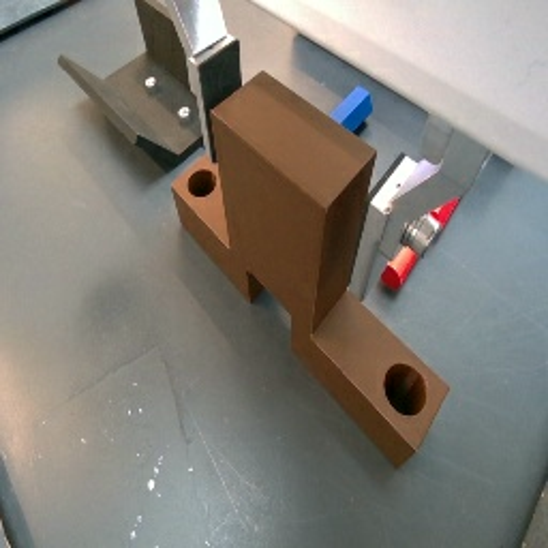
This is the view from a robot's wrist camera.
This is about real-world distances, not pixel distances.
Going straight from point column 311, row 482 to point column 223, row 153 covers 12.6 cm.
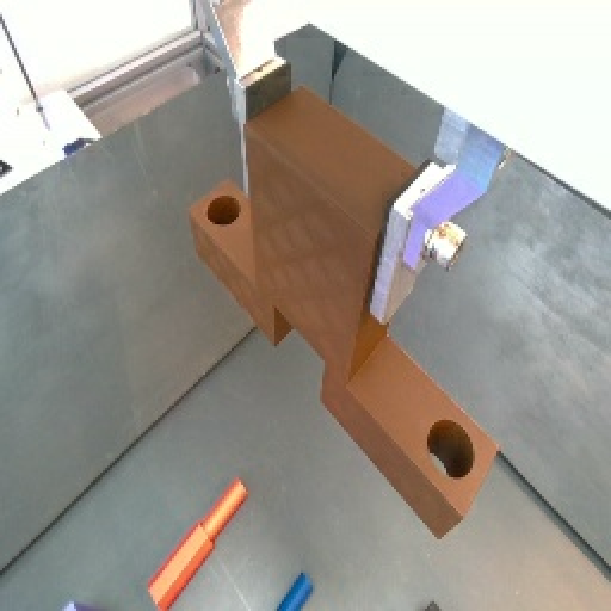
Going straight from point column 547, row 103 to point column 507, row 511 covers 39.2 cm.
